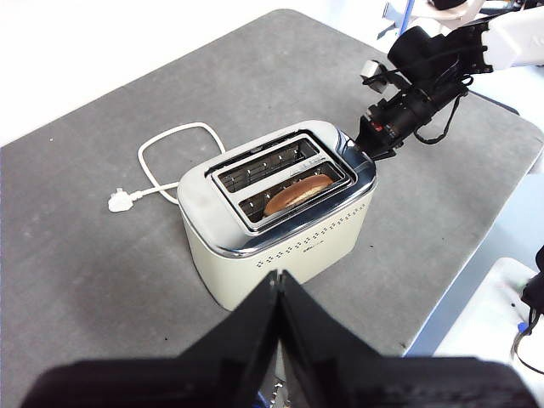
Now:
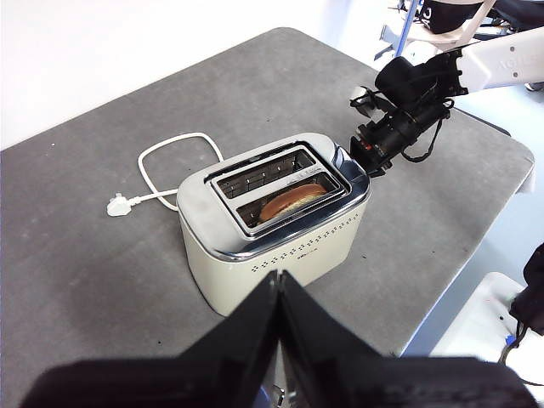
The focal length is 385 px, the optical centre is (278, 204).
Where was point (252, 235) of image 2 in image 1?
[255, 230]
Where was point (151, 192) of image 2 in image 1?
[152, 186]
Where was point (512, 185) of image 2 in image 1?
[523, 167]
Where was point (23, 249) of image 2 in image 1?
[25, 248]
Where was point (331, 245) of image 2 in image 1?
[337, 236]
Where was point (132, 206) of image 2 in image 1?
[133, 201]
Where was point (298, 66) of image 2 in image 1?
[299, 50]
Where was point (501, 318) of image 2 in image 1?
[513, 305]
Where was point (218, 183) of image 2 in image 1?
[219, 176]
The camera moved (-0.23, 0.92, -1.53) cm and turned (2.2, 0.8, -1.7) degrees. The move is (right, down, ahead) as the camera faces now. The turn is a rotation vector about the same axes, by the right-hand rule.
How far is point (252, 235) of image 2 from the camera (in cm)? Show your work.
Same point in image 1: (255, 230)
Lens distortion: small
Without the rotation = (255, 230) rotated by (-2.2, -0.8, 1.7) degrees = (249, 244)
Disparity in y = 244 − 235 = 9 px, too small to triangulate
Depth ≈ 44.5 cm
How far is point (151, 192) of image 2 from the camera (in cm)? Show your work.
Same point in image 1: (152, 186)
Lens distortion: small
Without the rotation = (152, 186) rotated by (-2.2, -0.8, 1.7) degrees = (147, 197)
Disparity in y = 197 − 192 = 5 px, too small to triangulate
Depth ≈ 71.0 cm
